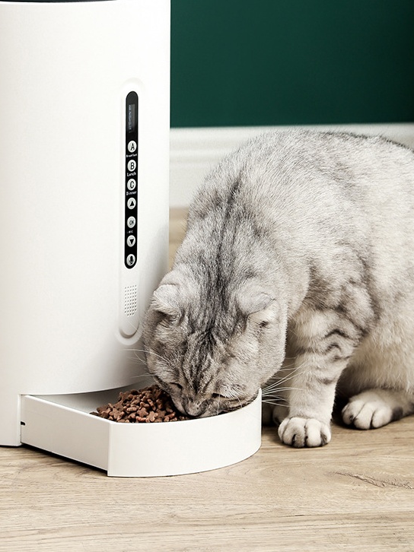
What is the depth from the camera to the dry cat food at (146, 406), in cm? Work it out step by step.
Edges: (94, 415), (185, 415)
Physical span across the line of sight ~ 6.9 cm
Span in the image = 185 - 94 = 91 px
Focal length ~ 2130 px
Depth = focal length * physical span / span in the image = 2130 * 6.9 / 91 = 161.5 cm
